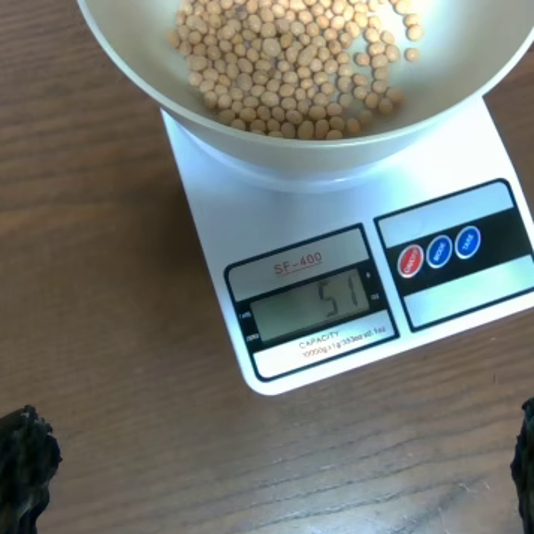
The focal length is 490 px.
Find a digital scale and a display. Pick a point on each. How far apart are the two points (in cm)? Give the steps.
Digital scale: pixel (377, 259), depth ≈ 22.4 cm
Display: pixel (328, 299), depth ≈ 22.1 cm
Difference in the image plane ≈ 2.9 cm
Depth difference = 22.4 - 22.1 = 0.3 cm
Distance = √(difference in the image plane² + depth difference²) = √(2.9² + 0.3²) = 2.9 cm
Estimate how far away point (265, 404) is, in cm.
22.9
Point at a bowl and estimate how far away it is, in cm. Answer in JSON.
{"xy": [480, 30], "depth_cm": 18.9}
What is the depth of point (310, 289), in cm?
22.1
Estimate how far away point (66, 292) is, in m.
0.239
